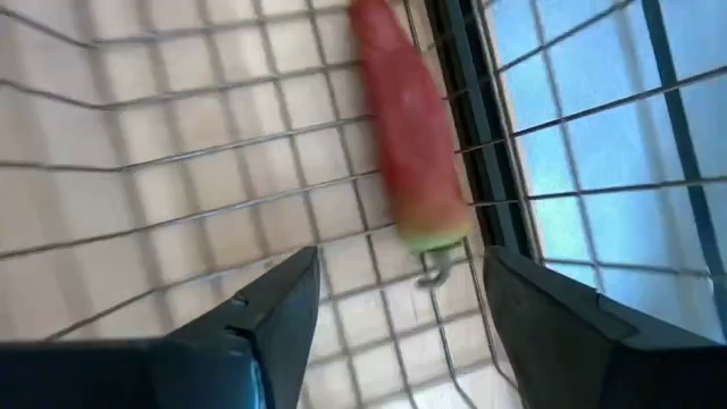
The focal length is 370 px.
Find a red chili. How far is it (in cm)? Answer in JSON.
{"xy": [404, 135], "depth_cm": 16.1}
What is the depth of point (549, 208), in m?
0.189
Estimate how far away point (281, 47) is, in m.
0.182
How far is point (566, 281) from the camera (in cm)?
8.1
